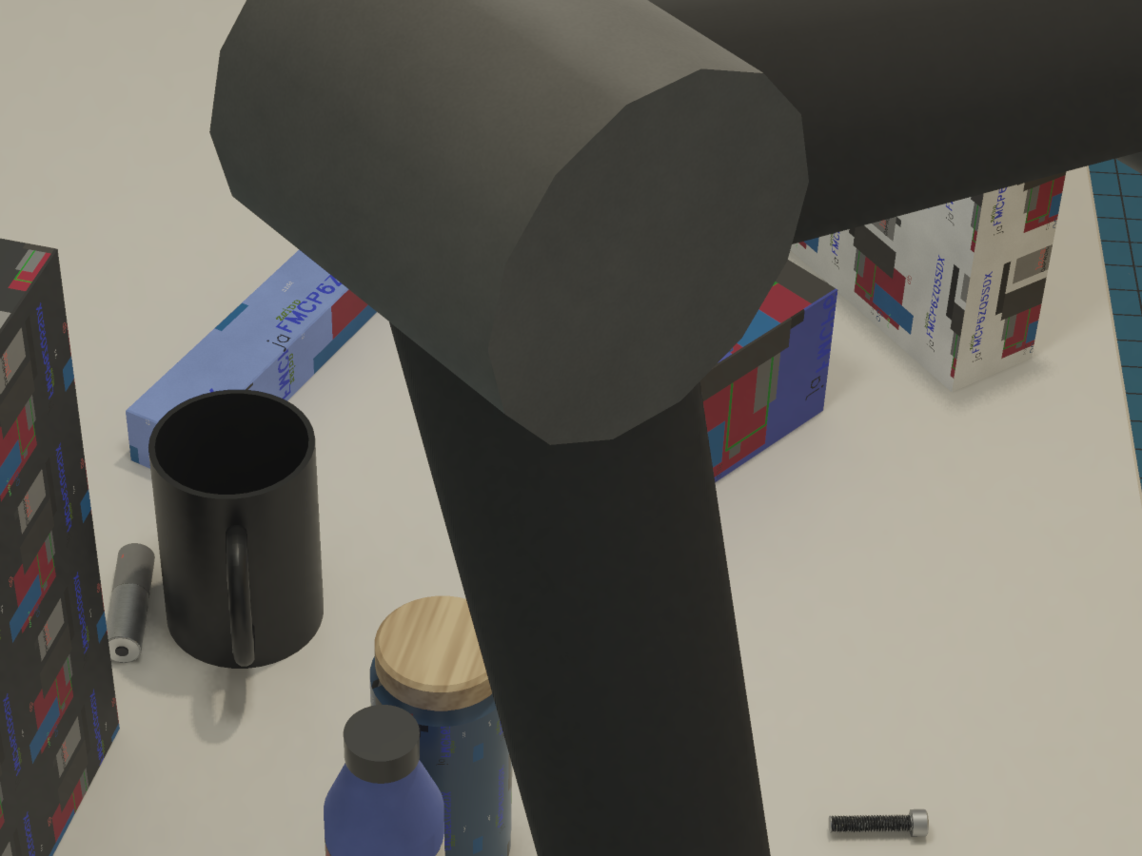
Euclidean the bottle at 383,790–the bolt at 882,823: 1 foot
viewer distance to the battery at 129,602: 4 feet
the mug at 241,542 distance from viewpoint: 4 feet
estimated depth of the bottle at 383,790: 3 feet
the bolt at 882,823 camera range: 4 feet
